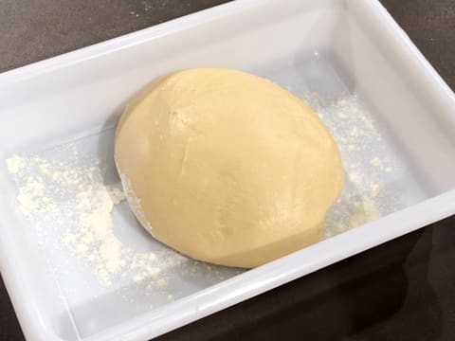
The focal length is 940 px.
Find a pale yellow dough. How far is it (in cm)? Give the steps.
Location: (227, 167)
Edges: (118, 123), (329, 206)
Size in pixels = √((329 - 118)² + (206 - 123)²) = 227 px
Real size ≈ 24.0 cm
Depth = focal length · real size / size in pixels = 940 · 24.0 / 227 = 99.4 cm
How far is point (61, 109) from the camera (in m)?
1.097
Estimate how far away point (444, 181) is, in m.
1.059
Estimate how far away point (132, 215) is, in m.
1.076
